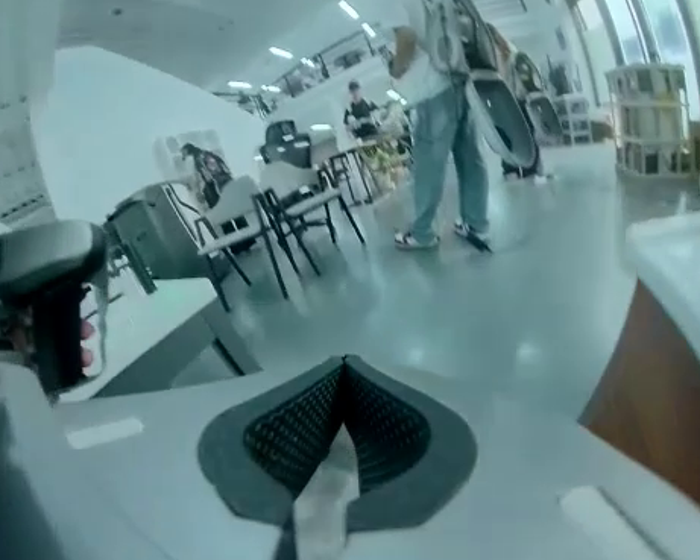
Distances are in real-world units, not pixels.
how far away is the spot at pixel (181,134) from the spot at pixel (190,176) Answer: 0.68 m.
how far away is the spot at pixel (231,273) from the spot at pixel (386,210) Answer: 1.77 m.
how far away is the spot at pixel (548,298) from the spot at pixel (489,58) Answer: 1.11 m.
